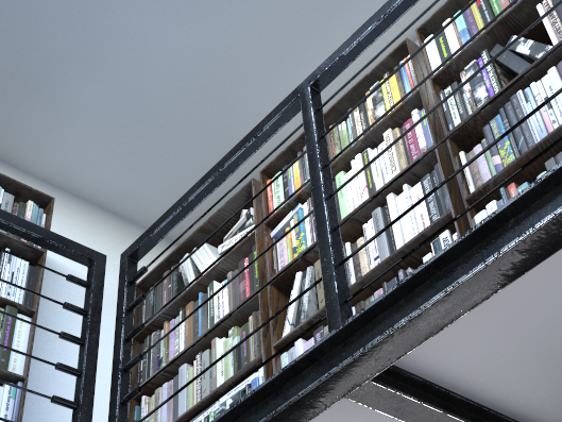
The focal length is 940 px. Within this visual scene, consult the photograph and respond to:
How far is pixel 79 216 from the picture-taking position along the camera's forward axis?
4372 millimetres

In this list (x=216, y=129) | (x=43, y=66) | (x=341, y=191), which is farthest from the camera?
(x=216, y=129)

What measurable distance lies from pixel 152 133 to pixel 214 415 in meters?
1.36

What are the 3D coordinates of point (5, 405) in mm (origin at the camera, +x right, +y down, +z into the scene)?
(-912, 643, 3207)

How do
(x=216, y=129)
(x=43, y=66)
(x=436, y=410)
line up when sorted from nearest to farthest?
(x=436, y=410)
(x=43, y=66)
(x=216, y=129)

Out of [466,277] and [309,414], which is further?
[309,414]

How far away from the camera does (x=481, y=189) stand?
2760mm

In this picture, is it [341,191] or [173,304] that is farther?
[173,304]

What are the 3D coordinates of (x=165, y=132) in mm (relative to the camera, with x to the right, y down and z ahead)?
(-511, -349, 4177)

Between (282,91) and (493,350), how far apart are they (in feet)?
7.40

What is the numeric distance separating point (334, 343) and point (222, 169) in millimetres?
879

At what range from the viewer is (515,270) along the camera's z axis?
5.49ft

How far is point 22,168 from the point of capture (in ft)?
14.1

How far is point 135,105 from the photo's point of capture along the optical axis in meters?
4.06

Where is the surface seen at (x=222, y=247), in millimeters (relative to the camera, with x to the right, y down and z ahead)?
(-237, 146, 3861)

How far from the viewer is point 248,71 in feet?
13.0

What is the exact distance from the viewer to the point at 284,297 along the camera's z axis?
3472mm

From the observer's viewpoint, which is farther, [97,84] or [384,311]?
[97,84]

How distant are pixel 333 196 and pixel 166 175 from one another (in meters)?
2.27

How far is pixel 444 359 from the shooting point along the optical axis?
6.57ft

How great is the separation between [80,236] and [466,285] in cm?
289

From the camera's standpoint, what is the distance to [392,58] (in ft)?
11.4

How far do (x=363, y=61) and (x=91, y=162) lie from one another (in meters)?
1.31
